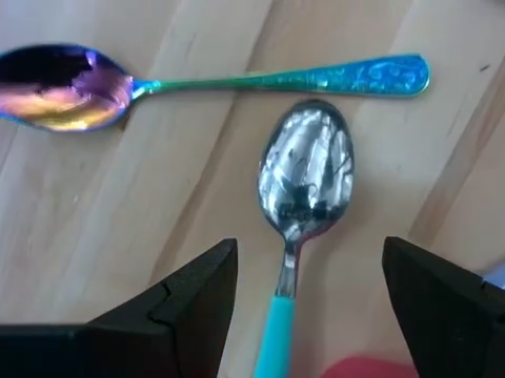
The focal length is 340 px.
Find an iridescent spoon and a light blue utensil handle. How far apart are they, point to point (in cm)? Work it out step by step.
Iridescent spoon: at (57, 87), depth ≈ 13.2 cm
Light blue utensil handle: at (269, 363), depth ≈ 14.7 cm
Offset in the image plane ≈ 14.2 cm
Depth offset = 14.7 − 13.2 = 1.5 cm
Total distance = √(offset in the image plane² + depth offset²) = √(14.2² + 1.5²) = 14.3 cm
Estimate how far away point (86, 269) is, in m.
0.158
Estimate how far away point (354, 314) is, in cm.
15.6
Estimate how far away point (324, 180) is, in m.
0.140
